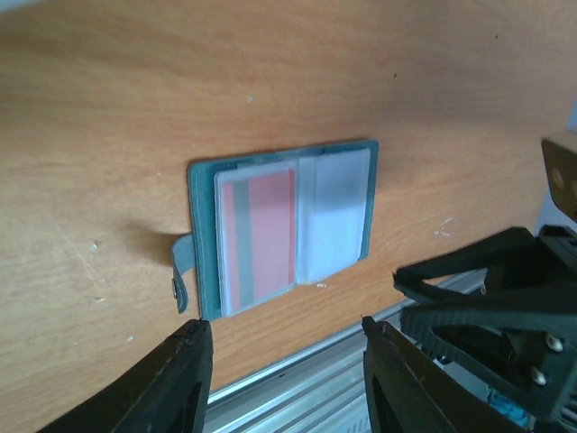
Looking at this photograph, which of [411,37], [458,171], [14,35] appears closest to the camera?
[14,35]

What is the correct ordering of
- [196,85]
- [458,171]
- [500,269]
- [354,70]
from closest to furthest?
[196,85]
[500,269]
[354,70]
[458,171]

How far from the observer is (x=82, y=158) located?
0.159 meters

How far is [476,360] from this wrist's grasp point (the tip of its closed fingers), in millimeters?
126

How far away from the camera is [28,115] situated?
0.143m

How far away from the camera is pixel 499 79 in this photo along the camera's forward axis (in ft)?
1.293

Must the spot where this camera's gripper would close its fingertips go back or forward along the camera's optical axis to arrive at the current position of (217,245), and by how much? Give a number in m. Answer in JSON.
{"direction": "forward", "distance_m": 0.111}

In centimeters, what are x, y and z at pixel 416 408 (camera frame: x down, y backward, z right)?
(3.5, -6.3, 2.4)

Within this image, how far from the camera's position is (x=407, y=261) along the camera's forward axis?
0.378 metres

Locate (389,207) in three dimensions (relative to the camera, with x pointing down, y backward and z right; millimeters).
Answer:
(-6, -327, 97)

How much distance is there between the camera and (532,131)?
0.502 meters

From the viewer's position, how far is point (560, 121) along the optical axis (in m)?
0.567

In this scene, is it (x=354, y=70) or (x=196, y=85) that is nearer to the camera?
(x=196, y=85)

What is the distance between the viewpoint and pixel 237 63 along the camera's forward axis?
19.3 centimetres

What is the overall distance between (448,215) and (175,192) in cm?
33.0

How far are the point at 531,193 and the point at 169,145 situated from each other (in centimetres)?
61.5

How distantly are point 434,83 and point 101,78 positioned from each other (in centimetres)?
27.4

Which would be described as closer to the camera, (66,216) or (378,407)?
(378,407)

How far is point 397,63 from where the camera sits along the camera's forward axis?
0.275 m

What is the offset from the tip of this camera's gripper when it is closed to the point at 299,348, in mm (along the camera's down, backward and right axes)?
(82, -207, 12)

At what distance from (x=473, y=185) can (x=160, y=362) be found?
446 millimetres

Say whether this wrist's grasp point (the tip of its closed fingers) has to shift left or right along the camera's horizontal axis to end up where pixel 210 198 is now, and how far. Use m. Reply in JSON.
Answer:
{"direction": "left", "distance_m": 0.043}

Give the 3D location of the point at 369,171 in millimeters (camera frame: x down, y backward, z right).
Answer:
(-33, -275, 65)

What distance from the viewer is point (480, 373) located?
0.563ft

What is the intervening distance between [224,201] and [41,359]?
12.0cm

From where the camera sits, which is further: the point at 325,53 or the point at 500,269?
the point at 325,53

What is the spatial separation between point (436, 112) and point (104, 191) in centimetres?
29.3
